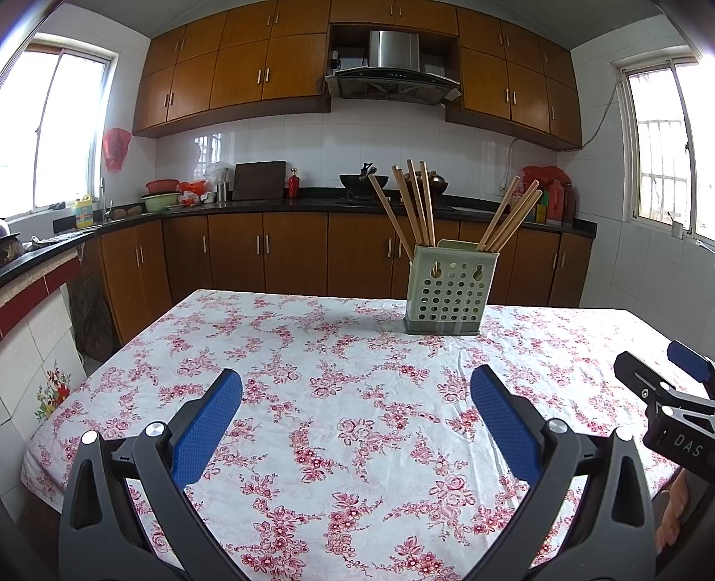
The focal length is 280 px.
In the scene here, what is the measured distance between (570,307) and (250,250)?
227.6 centimetres

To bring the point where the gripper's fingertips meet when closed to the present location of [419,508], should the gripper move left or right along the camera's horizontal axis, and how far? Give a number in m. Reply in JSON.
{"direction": "right", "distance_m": 0.048}

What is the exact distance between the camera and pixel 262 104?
1445 mm

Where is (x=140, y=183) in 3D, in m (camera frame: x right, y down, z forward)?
(-1.837, -0.910, 1.664)

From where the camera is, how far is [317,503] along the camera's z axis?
0.16 metres

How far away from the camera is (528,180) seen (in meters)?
1.76

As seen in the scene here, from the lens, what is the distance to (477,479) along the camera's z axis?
0.18 m

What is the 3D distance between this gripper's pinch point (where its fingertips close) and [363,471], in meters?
0.13

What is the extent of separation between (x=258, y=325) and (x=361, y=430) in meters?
0.26

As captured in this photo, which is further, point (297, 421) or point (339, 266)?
point (339, 266)

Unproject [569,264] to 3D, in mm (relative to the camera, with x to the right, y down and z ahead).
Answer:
(1494, -181, 1516)

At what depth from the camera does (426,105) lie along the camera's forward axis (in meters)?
1.70

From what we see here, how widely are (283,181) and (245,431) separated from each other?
1.93m

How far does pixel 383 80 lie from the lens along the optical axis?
131.5cm

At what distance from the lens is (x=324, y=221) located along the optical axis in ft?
4.80

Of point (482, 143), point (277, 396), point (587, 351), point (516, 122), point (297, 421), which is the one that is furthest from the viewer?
point (482, 143)

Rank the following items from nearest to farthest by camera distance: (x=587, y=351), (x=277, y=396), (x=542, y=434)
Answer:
(x=542, y=434) → (x=277, y=396) → (x=587, y=351)

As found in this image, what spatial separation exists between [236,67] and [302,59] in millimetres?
467

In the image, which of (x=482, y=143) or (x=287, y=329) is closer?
(x=287, y=329)

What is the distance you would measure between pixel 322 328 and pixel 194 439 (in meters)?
0.36

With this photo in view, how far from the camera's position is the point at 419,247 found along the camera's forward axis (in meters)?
0.37

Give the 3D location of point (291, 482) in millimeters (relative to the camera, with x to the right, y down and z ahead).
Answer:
(-51, 152, 175)

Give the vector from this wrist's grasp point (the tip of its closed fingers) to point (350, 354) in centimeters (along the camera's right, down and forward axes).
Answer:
(-0.8, 5.1, 23.1)

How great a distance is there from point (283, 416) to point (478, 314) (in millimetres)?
327

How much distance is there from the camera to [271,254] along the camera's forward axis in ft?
4.99

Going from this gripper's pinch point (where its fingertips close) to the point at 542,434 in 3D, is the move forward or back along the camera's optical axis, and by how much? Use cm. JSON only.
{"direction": "back", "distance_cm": 7.0}

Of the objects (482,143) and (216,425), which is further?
(482,143)
